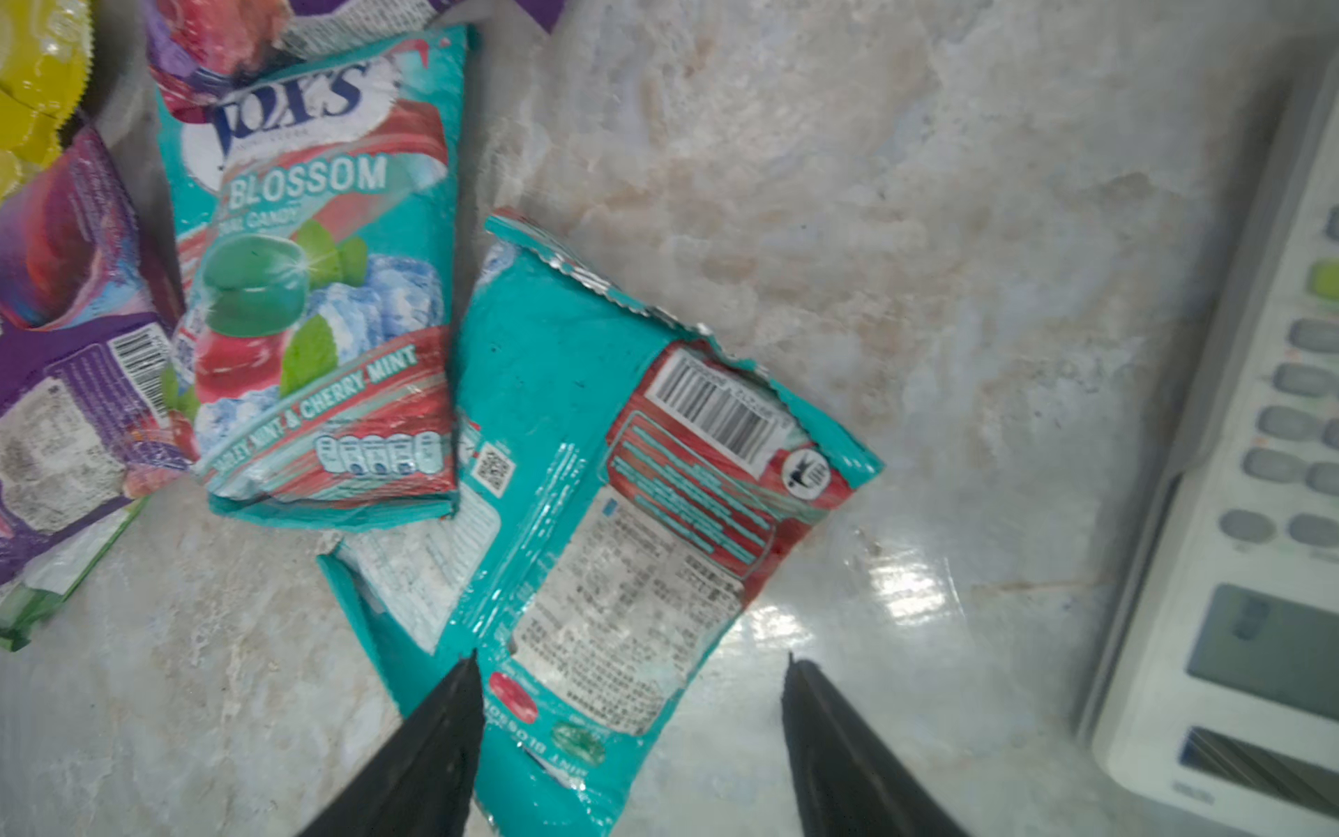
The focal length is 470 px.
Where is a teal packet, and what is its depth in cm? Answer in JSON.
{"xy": [314, 164], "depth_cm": 14.9}
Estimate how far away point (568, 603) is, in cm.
13.4
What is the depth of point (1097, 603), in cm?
12.8
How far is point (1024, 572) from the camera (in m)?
0.132
